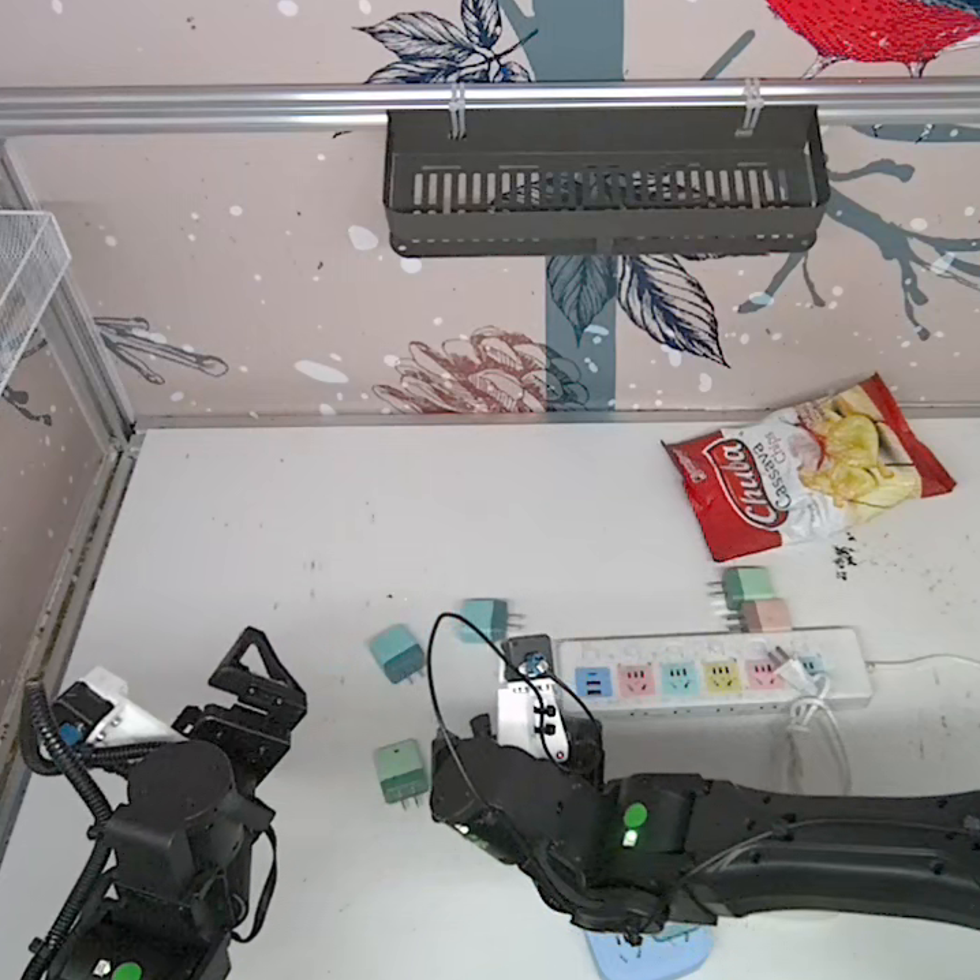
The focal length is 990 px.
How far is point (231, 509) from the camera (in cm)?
116.0
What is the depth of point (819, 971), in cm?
82.7
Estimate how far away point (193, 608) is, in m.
1.065
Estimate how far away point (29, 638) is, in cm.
110.3
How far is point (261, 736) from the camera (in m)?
0.673
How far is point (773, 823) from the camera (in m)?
0.537
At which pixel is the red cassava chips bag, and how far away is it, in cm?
(815, 467), 110.5 cm
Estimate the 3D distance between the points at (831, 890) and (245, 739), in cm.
38.9
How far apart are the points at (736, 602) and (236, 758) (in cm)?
55.5
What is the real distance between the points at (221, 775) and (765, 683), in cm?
56.5
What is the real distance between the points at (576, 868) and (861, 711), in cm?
47.9
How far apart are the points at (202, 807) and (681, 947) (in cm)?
44.5
